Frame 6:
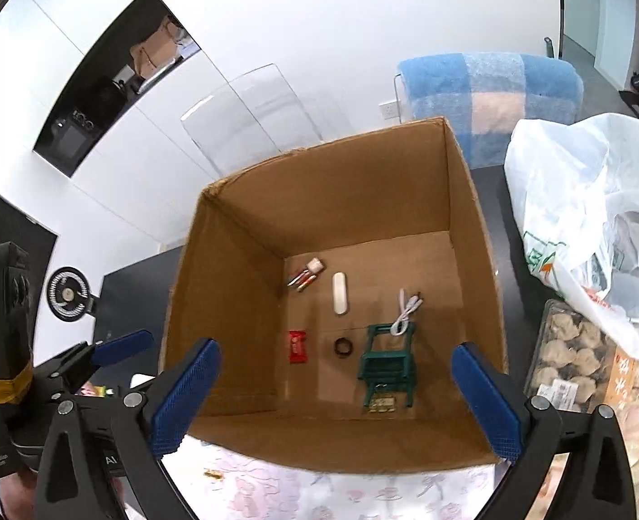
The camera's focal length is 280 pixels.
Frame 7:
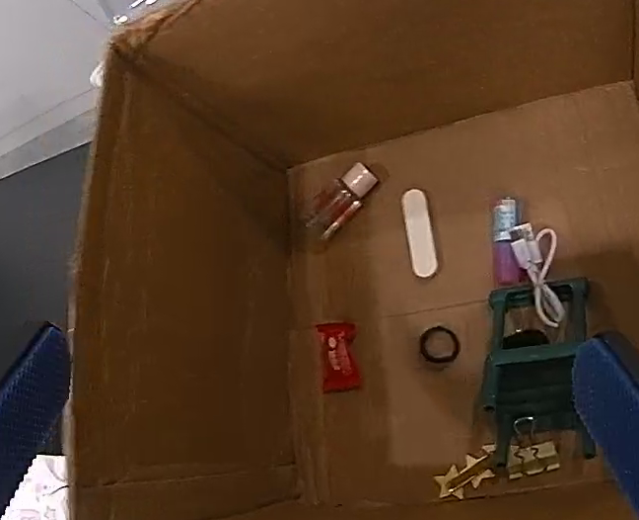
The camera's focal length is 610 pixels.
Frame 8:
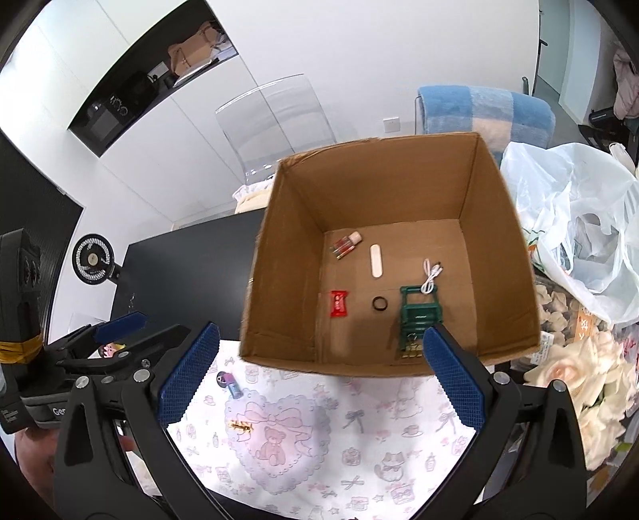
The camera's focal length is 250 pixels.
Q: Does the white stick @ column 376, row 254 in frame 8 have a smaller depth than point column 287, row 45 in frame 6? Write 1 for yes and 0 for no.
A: 1
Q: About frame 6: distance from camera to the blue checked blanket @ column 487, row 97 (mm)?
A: 349
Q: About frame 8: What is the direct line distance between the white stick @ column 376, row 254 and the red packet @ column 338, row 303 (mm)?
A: 101
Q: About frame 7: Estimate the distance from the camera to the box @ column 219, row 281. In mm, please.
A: 349
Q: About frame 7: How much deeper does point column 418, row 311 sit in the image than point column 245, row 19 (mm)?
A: 101
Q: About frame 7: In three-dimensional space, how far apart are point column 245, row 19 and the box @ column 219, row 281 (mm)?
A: 149
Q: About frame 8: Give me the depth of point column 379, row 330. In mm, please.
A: 366
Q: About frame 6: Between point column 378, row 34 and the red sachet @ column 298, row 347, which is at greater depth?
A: point column 378, row 34
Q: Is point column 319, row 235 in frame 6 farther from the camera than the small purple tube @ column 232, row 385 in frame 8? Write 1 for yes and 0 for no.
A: 0
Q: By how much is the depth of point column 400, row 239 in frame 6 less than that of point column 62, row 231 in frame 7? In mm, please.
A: 215
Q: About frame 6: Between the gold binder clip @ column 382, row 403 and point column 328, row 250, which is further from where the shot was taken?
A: point column 328, row 250
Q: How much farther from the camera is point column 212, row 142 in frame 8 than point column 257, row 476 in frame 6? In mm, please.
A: 693
